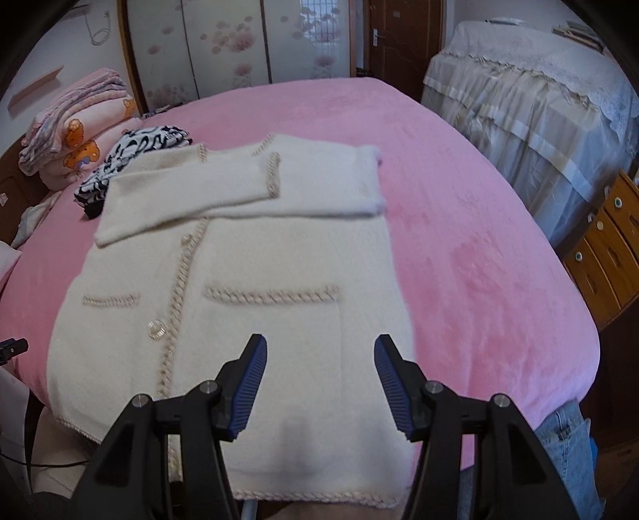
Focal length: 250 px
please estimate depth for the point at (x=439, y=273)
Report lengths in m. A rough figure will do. 0.26 m
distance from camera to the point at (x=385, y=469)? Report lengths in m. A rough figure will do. 0.15 m
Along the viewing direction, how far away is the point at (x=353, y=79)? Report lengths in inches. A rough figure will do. 43 in
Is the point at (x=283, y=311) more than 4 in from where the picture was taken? yes
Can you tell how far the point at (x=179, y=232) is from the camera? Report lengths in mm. 317 mm
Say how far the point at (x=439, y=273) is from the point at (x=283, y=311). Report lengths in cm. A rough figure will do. 18 cm
